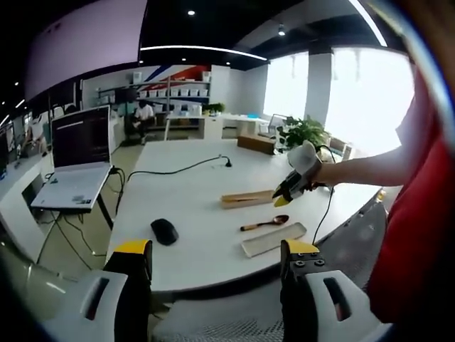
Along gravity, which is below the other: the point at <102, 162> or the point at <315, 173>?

The point at <102, 162>

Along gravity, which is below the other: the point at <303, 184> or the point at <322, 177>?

The point at <303, 184>

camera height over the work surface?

36.0 centimeters

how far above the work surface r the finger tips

25.8 centimeters

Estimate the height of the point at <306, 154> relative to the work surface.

27.0 centimeters

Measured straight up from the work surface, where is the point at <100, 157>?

16.3 centimeters

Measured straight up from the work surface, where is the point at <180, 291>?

0.0 centimeters

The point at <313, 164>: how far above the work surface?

25.0 centimeters

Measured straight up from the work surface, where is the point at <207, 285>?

0.0 centimeters

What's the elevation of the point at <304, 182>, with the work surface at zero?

19.3 centimeters

